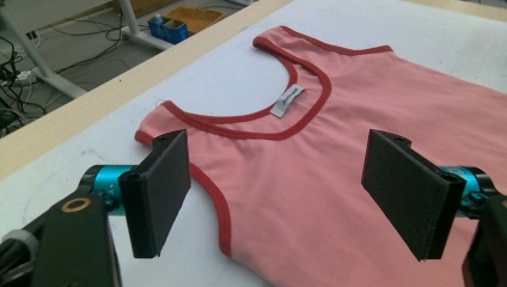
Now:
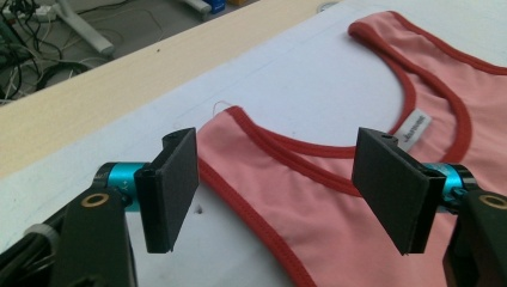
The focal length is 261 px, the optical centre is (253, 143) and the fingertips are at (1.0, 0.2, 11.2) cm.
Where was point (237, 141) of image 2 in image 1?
[169, 121]
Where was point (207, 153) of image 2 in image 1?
[150, 130]
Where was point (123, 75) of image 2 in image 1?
[96, 101]
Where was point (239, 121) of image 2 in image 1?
[169, 108]
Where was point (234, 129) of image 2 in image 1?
[166, 113]
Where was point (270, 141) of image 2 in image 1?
[194, 119]
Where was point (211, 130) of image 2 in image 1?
[151, 117]
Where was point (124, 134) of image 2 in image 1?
[98, 132]
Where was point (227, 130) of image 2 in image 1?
[161, 115]
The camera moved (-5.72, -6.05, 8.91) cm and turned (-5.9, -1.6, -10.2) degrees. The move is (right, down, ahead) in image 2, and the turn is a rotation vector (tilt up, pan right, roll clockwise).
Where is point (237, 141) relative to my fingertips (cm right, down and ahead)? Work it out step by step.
Same point in image 1: (169, 121)
Lens distortion: small
Corrected for the turn = (169, 121) rotated by (5.9, 1.6, 10.2) degrees = (183, 80)
Shift in y = 80 - 141 = -61 px
Pixels from centre = 80 - 143 = -63 px
Depth = (focal length × move down - pixels from centre × move ahead) / shift = (261 × (-6.05) - (-63) × 8.91) / (-61) = (-1579.05 - (-561.33)) / (-61) = -1017.72 / (-61) = 16.7 cm
Right of the camera = (x - centre x) × depth / focal length = (237 - 253) × 16.7 / 261 = -1.0 cm
Down from the camera = (y - centre y) × depth / focal length = (141 - 143) × 16.7 / 261 = -0.1 cm
From the fingertips = (right, down, depth) - fingertips = (-1.0, -0.1, 16.7) - (1.0, 0.2, 11.2) = (-2.0, -0.3, 5.5) cm
Would closing now pinch that exact spot? no
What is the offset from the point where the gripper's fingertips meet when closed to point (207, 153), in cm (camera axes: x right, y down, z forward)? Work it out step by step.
Same point in image 1: (150, 130)
Lens distortion: small
Corrected for the turn = (150, 130) rotated by (5.9, 1.6, 10.2) degrees = (163, 86)
Shift in y = 86 - 153 = -67 px
Pixels from centre = 86 - 143 = -57 px
Depth = (focal length × move down - pixels from centre × move ahead) / shift = (261 × (-6.05) - (-57) × 8.91) / (-67) = (-1579.05 - (-507.87)) / (-67) = -1071.18 / (-67) = 16.0 cm
Right of the camera = (x - centre x) × depth / focal length = (207 - 253) × 16.0 / 261 = -2.8 cm
Down from the camera = (y - centre y) × depth / focal length = (153 - 143) × 16.0 / 261 = 0.6 cm
From the fingertips = (right, down, depth) - fingertips = (-2.8, 0.6, 16.0) - (1.0, 0.2, 11.2) = (-3.8, 0.4, 4.8) cm
Would closing now pinch that exact spot? no
